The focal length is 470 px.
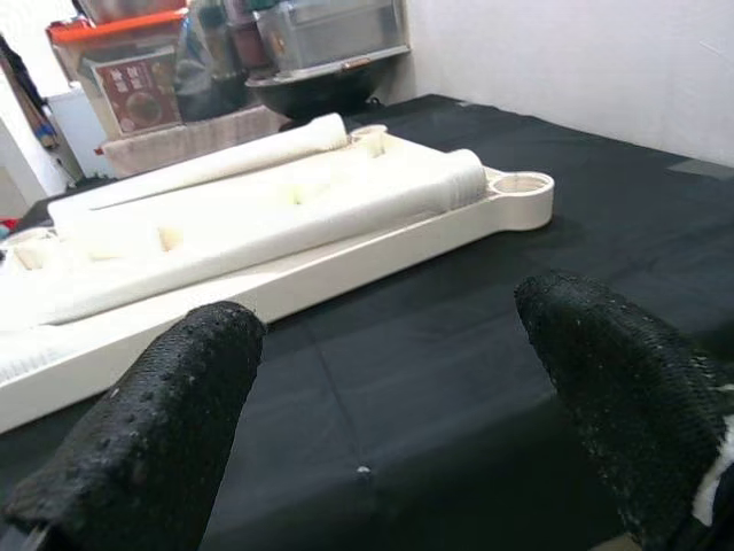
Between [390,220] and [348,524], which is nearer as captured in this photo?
[348,524]

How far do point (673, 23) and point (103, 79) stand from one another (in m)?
1.34

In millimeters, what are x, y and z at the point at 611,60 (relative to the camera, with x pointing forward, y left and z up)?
(585, -296, 266)

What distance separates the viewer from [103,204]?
62.0cm

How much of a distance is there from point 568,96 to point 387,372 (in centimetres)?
55.6

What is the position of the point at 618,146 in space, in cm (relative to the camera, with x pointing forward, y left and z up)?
(57.8, -30.1, 15.7)

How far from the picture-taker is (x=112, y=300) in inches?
14.19

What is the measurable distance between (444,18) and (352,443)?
888mm

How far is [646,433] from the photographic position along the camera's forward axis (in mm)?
67

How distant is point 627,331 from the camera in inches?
2.81

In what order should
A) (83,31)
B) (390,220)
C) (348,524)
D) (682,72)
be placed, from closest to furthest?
(348,524) → (390,220) → (682,72) → (83,31)

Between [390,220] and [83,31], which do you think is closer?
[390,220]

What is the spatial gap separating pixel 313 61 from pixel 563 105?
599 millimetres

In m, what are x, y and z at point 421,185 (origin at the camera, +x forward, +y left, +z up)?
(0.401, -0.040, 0.075)

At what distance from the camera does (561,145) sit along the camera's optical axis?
24.29 inches

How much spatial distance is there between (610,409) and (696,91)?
22.24 inches

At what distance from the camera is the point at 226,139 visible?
1.40 m

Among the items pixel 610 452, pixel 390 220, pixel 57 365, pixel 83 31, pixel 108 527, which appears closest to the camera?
pixel 108 527

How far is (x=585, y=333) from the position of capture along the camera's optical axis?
0.262ft

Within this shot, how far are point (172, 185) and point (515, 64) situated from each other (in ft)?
1.85

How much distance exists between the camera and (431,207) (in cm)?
40.2

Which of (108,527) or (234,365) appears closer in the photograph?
(108,527)

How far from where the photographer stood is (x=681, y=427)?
0.198ft
